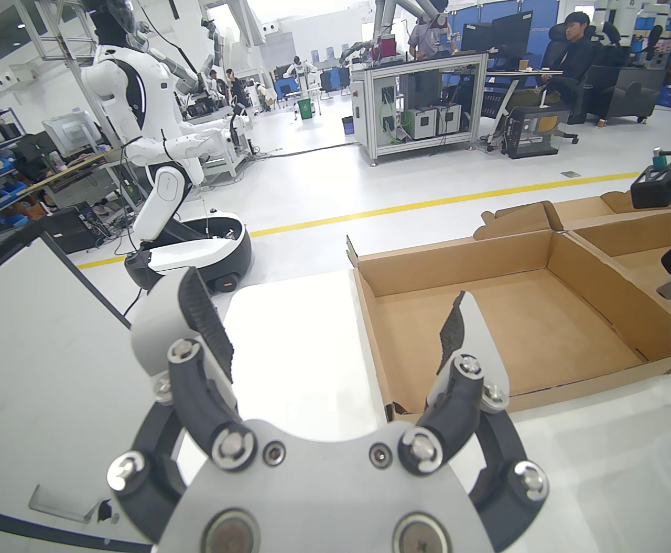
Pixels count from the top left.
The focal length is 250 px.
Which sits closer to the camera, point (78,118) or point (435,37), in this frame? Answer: The closer one is point (435,37).
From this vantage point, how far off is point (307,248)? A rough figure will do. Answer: It's about 6 feet away.
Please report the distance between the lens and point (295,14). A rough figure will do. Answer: Close to 15 feet.
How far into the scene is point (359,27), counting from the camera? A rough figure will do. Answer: 15 feet, roughly.
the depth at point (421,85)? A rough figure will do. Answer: Point (421,85) sits about 9 feet away.
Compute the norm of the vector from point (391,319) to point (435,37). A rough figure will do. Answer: ~12 feet
